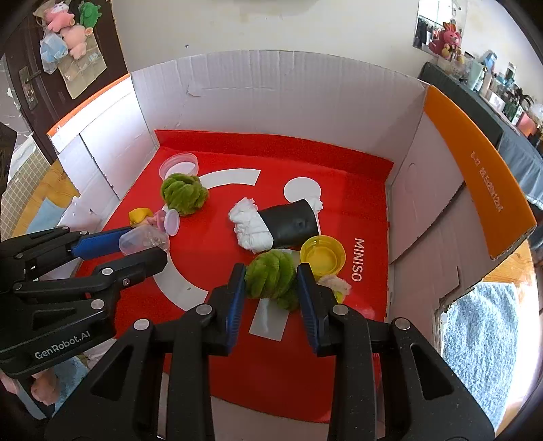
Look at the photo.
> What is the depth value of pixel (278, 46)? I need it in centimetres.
Around 81.0 centimetres
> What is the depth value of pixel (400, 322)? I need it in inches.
Around 2.5 inches
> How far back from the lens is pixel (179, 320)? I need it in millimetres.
Around 69 millimetres
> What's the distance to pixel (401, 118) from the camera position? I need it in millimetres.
Around 125 millimetres
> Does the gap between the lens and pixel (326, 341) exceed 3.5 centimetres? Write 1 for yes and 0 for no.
1
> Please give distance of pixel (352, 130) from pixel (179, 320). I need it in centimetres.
Around 17.3 centimetres
